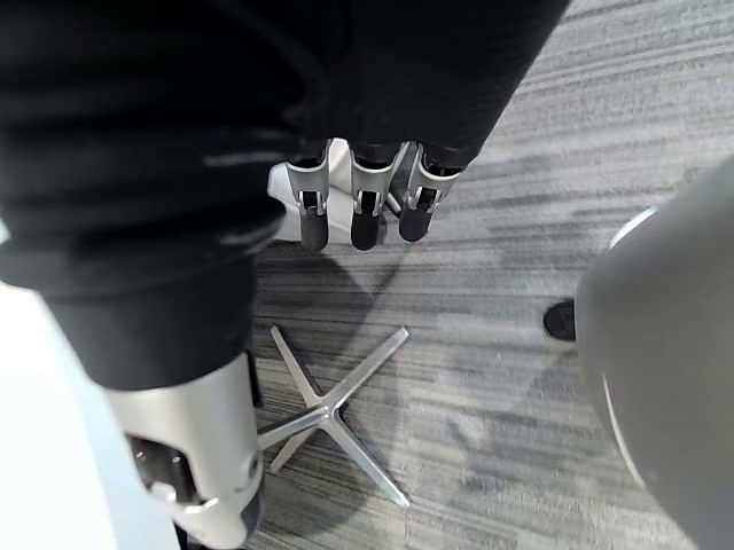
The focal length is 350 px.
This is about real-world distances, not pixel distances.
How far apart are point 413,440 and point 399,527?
16.9cm

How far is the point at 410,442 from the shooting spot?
643mm

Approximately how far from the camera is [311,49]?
52mm

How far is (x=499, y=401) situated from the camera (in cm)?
57.1

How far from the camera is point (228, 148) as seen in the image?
49mm

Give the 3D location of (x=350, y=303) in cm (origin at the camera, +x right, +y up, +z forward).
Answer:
(-1.3, -3.1, 70.8)

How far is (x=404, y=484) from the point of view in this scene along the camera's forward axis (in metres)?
0.648

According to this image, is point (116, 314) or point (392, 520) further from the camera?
point (392, 520)

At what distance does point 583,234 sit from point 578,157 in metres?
0.115

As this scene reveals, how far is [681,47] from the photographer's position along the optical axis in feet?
1.513

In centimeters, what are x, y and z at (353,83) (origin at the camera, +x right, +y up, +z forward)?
(0.0, 3.6, 6.0)

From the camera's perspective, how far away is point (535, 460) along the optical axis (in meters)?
0.545

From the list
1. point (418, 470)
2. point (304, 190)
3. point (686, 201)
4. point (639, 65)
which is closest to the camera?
point (304, 190)

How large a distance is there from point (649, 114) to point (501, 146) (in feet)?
0.635

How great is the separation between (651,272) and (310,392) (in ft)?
2.012

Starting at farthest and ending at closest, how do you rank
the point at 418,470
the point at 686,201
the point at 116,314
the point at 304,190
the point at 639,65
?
the point at 418,470, the point at 639,65, the point at 686,201, the point at 304,190, the point at 116,314

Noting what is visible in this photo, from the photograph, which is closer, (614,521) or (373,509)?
(614,521)

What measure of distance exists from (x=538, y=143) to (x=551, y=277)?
0.211m

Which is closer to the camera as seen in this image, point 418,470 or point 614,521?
point 614,521

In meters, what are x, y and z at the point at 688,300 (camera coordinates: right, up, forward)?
(0.148, -0.006, 0.153)

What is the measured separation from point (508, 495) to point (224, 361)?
0.656 meters

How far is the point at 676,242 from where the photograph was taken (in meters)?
0.163

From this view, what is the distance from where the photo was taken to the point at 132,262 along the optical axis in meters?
0.046
